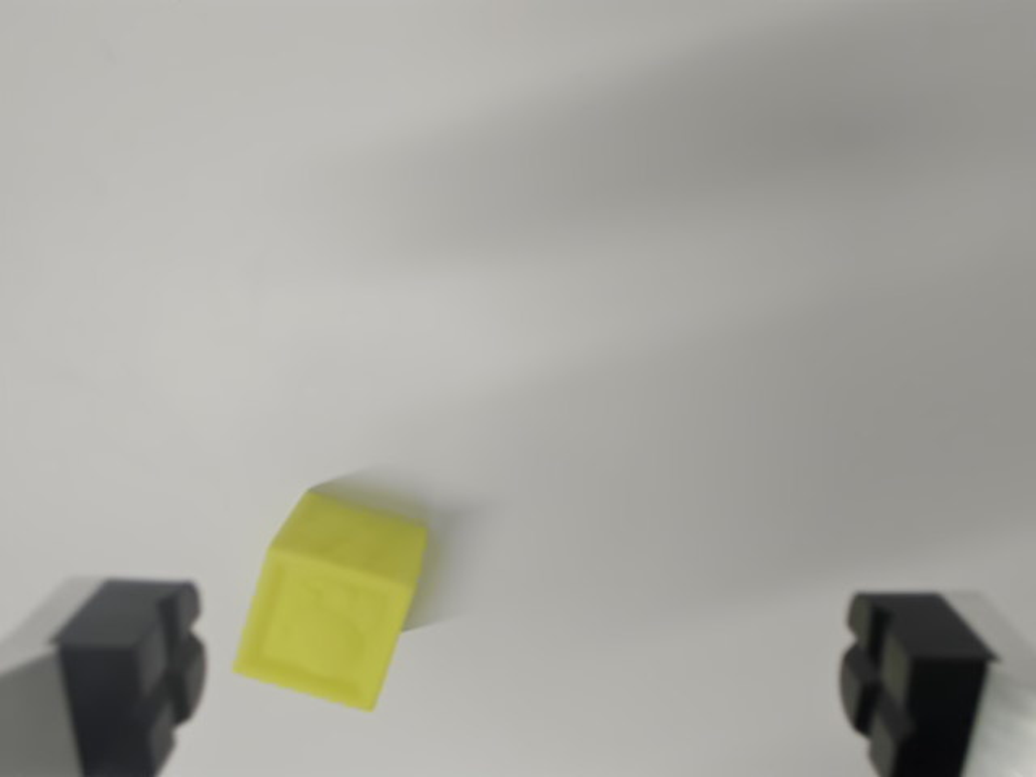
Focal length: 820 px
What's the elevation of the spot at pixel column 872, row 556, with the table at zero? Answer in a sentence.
Its height is 0.0 centimetres.

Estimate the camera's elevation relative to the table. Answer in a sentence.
The camera is at 32.6 centimetres.

